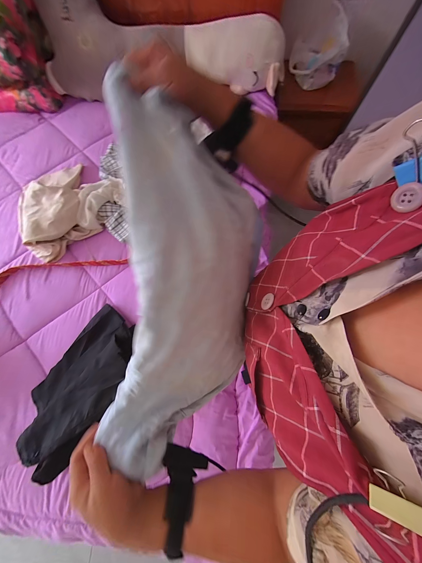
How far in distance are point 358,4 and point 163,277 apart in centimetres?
213.6

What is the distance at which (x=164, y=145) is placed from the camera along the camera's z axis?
0.25 m

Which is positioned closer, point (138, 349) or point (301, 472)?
point (301, 472)

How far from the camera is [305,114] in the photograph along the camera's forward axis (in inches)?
47.96

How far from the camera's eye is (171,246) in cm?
22.9

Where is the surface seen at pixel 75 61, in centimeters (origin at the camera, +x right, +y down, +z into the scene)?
(-66.7, -108.4, 96.6)

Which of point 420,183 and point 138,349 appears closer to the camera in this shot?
point 420,183

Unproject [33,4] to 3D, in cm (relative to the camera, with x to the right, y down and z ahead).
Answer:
(-82.6, -128.6, 91.3)

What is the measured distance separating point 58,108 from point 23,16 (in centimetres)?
30.5

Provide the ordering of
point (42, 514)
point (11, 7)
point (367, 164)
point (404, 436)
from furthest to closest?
point (11, 7) → point (42, 514) → point (367, 164) → point (404, 436)

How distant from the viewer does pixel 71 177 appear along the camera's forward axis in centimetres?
86.8

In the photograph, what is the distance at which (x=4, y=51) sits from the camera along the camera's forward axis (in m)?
0.81

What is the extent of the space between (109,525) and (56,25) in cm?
171.6

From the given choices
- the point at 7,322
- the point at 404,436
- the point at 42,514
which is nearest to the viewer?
the point at 404,436

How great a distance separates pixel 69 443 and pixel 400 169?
0.84 metres

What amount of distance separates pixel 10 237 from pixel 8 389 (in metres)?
0.61

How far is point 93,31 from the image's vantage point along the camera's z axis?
893mm

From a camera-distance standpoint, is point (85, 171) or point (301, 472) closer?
point (301, 472)

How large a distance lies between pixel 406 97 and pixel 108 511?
5.762 feet

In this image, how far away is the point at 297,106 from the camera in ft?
3.91

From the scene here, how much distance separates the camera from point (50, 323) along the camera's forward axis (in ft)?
2.34

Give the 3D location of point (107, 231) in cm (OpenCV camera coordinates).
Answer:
(-42.0, -20.3, 79.5)

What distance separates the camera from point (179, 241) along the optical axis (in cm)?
23.4
